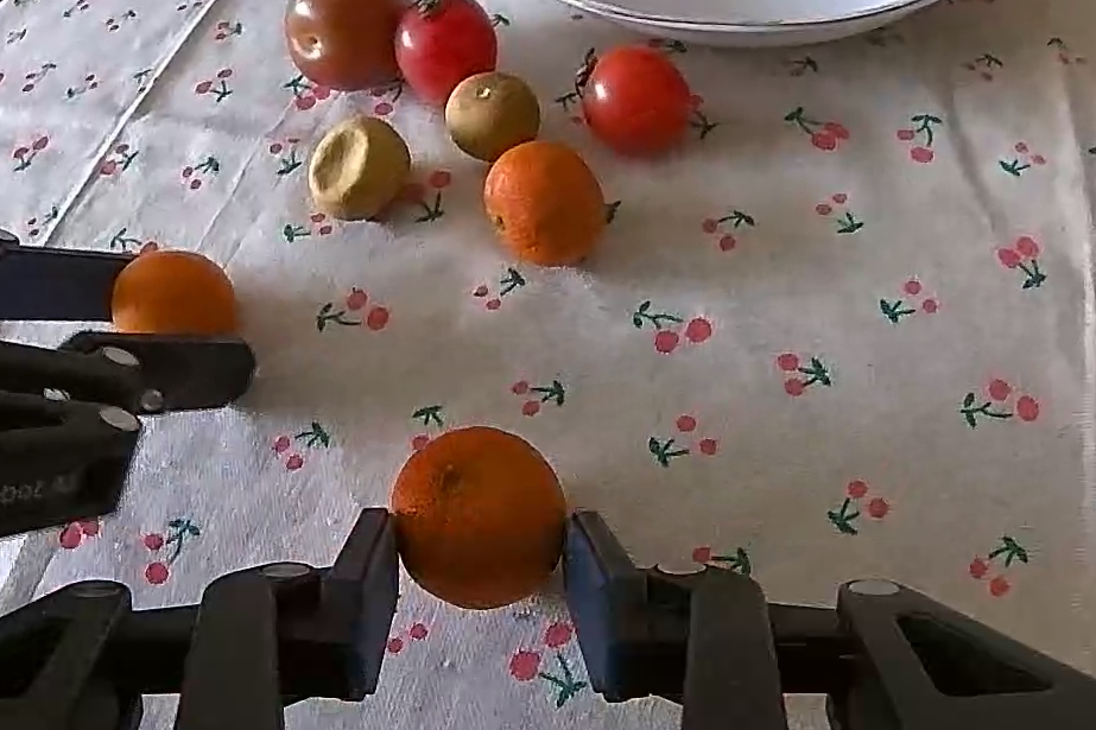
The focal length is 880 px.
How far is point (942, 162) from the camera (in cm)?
21.4
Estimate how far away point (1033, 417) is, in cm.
17.1
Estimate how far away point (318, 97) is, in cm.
27.8
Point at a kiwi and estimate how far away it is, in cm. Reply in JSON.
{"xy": [493, 110], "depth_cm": 23.2}
